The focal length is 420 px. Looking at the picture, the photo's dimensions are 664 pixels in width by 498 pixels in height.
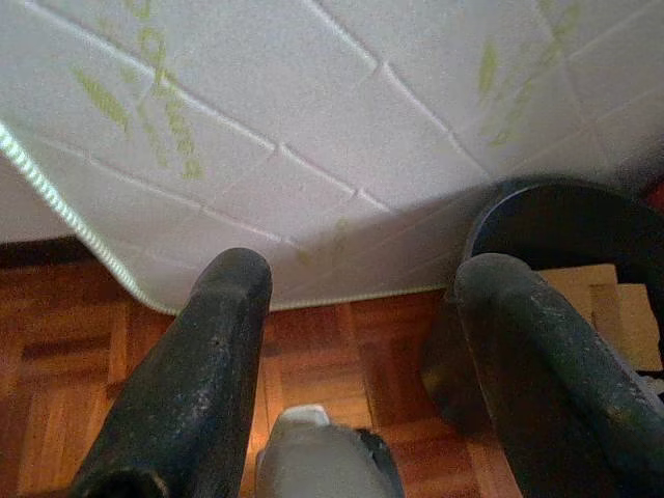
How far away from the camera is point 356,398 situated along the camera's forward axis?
0.625 metres

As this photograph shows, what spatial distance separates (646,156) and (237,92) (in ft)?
1.404

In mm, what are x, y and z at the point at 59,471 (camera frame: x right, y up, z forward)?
(-365, -295, 553)

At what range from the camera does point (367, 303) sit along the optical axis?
27.11 inches

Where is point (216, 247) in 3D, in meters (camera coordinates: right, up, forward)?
(-0.132, 0.001, 0.464)

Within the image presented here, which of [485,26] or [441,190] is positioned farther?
[441,190]

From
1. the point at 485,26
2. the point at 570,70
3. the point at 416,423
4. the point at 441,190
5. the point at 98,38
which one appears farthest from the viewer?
the point at 416,423

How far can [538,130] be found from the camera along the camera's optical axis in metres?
0.379

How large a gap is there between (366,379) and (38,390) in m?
0.473

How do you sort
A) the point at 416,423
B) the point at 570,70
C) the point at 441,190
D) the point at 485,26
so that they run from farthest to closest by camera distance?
the point at 416,423
the point at 441,190
the point at 570,70
the point at 485,26

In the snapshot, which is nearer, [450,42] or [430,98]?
[450,42]

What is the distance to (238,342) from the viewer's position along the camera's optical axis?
6.7 centimetres

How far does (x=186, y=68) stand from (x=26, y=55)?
0.088 meters

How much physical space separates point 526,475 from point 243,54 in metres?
0.267

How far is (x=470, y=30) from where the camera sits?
27.7 cm

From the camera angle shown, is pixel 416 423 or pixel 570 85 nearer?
pixel 570 85

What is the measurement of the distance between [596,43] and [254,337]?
1.130ft

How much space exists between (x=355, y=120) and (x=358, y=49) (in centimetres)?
6.4

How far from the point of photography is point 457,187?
43.7cm

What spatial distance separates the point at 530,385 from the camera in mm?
69

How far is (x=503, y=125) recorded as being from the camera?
1.200 feet

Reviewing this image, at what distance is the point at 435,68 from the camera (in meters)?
0.299

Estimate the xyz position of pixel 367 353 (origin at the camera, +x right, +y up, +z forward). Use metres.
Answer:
(0.048, -0.163, 0.653)
